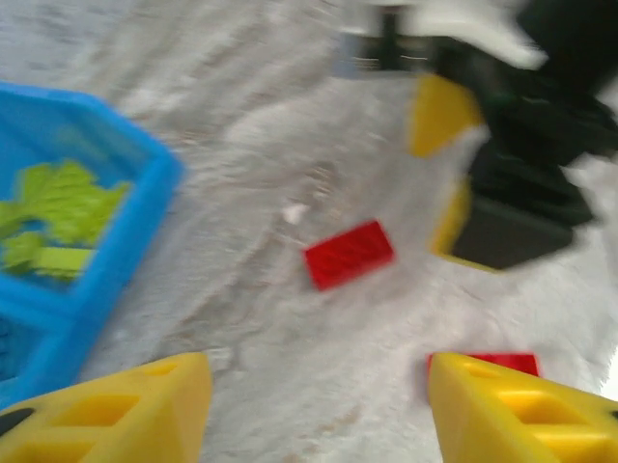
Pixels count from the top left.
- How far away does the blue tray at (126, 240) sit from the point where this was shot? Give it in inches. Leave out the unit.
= 12
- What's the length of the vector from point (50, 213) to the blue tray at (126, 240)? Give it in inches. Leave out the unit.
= 5
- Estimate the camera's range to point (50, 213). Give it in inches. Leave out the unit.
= 15
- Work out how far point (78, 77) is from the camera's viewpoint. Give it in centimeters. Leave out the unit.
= 49
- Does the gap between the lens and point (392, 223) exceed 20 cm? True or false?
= true
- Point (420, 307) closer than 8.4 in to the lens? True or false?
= false
